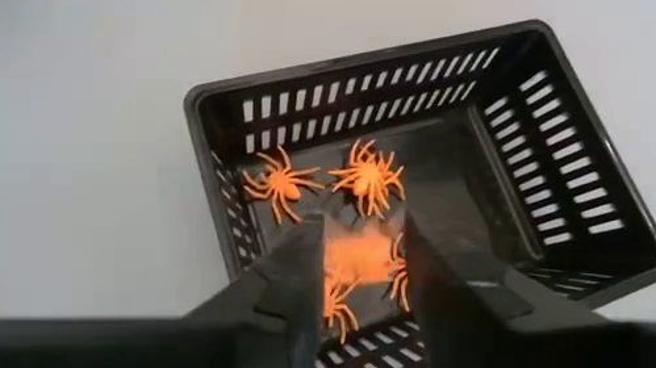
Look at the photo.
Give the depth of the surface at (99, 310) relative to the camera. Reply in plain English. The depth is 17.0 cm.
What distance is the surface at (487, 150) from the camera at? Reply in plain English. I'd estimate 20.9 cm.
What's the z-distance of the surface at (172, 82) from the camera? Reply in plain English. Depth: 19.6 cm.
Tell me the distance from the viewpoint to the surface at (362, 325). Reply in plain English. Around 17.9 cm.
